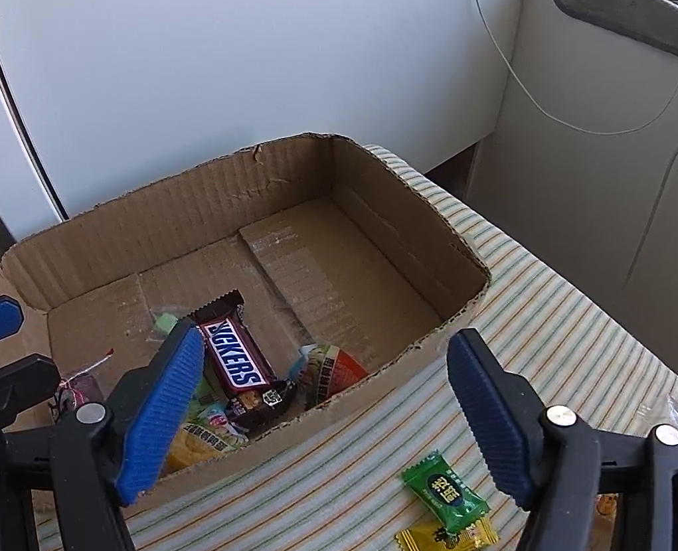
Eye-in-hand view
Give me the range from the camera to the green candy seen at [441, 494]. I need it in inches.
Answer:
7.1 in
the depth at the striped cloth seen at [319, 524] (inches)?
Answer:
7.0 in
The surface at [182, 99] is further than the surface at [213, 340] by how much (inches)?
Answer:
1.5 in
